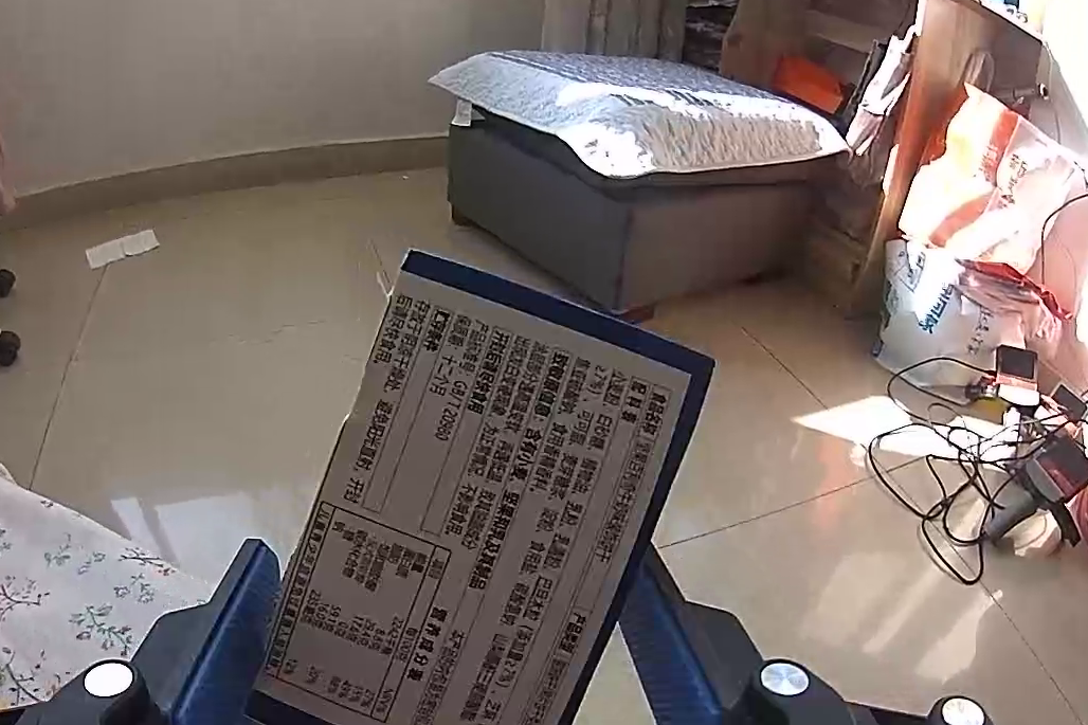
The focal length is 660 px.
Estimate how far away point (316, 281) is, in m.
1.199
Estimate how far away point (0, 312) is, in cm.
110.8
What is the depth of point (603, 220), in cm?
97.1
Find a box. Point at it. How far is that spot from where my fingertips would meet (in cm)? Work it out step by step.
Where the fingertips would meet: at (456, 570), depth ~ 12.9 cm
Box: at (484, 536), depth ~ 10.3 cm
Forward = object depth - fingertip depth = 10.3 - 12.9 = -2.6 cm
Right of the fingertips ~ 0.4 cm
Down from the fingertips ~ -1.3 cm
Straight-line distance = sqrt(forward**2 + right**2 + down**2) = sqrt((-2.6)**2 + 0.4**2 + (-1.3)**2) = 2.9 cm
